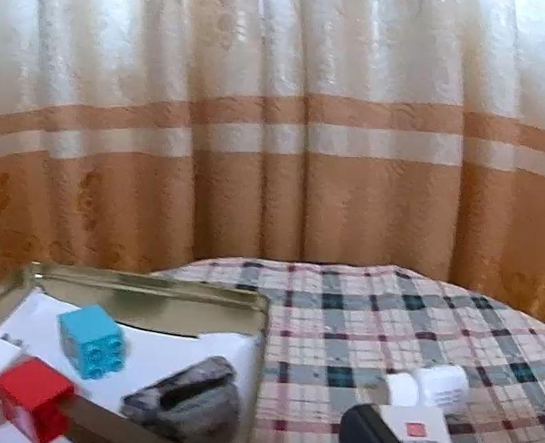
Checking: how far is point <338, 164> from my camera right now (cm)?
47.7 centimeters
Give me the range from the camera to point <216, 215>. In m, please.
0.521 meters
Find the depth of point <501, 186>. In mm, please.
482 millimeters
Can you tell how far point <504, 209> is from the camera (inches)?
19.4 inches
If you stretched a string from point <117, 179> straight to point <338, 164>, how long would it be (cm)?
29.1 centimeters
